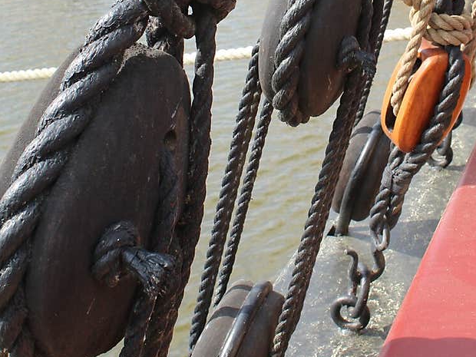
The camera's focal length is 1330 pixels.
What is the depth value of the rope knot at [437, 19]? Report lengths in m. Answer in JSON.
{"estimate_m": 1.95}
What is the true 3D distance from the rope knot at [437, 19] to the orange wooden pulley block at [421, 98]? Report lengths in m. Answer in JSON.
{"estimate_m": 0.12}
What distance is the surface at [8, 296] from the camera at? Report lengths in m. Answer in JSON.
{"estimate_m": 1.39}
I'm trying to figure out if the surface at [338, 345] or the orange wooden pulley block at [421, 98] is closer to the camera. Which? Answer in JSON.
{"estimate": "orange wooden pulley block at [421, 98]"}
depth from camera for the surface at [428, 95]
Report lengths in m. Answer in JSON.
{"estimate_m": 1.96}
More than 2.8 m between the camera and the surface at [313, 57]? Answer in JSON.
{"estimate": false}
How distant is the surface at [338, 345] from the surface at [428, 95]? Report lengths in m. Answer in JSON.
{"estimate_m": 0.54}
